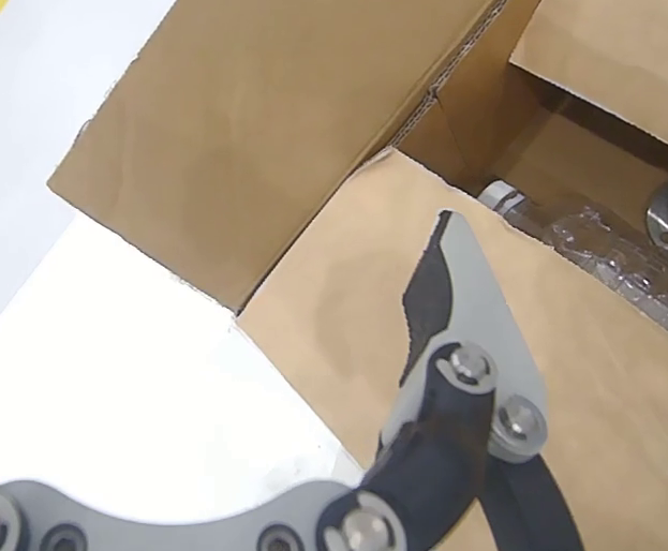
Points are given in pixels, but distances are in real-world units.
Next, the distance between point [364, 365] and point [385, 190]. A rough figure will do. 3 inches
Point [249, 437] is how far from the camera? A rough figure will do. Roughly 17 inches.
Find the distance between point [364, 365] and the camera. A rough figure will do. 10 inches from the camera.
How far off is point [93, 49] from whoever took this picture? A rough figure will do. 54 inches, roughly.
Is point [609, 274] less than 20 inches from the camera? yes
